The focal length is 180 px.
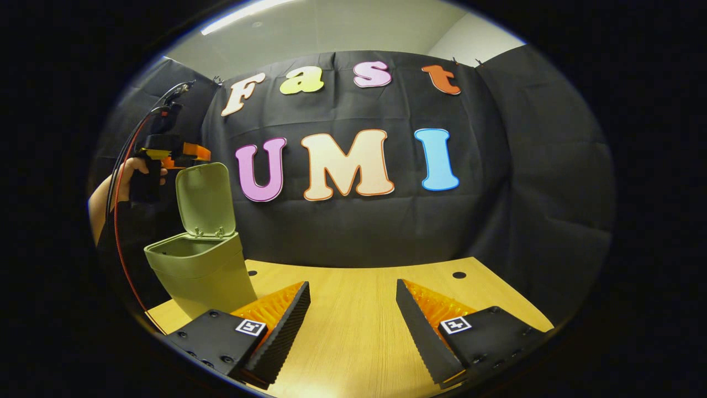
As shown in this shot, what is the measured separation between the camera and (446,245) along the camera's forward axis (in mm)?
677

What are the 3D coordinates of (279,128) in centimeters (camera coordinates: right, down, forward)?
(-34.1, -38.7, 68.2)

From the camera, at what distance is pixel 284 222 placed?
72.4 cm

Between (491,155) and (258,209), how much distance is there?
1130 mm

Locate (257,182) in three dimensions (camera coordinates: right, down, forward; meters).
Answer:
(-0.448, -0.111, 0.715)

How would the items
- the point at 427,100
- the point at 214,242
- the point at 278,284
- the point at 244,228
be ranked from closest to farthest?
the point at 214,242 < the point at 278,284 < the point at 427,100 < the point at 244,228

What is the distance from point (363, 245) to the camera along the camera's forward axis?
0.708 meters

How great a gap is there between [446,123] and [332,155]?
0.531 metres

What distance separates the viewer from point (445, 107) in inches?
24.67

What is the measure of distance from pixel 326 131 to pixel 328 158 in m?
0.141

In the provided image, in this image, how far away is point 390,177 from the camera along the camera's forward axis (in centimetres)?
67.5

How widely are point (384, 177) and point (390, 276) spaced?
1.456ft

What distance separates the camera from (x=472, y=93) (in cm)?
59.8

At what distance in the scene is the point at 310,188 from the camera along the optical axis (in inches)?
27.62

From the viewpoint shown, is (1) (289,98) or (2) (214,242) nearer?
(2) (214,242)

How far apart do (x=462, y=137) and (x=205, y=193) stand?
96.3cm

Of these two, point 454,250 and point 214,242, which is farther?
point 454,250

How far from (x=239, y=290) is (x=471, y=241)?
893mm

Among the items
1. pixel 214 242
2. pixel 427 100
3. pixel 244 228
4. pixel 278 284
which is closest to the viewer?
pixel 214 242

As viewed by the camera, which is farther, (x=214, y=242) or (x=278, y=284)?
(x=278, y=284)

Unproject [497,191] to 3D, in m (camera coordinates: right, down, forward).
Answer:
(0.668, -0.064, 0.623)

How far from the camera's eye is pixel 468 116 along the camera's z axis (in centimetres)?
61.4

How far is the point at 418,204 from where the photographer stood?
0.670m
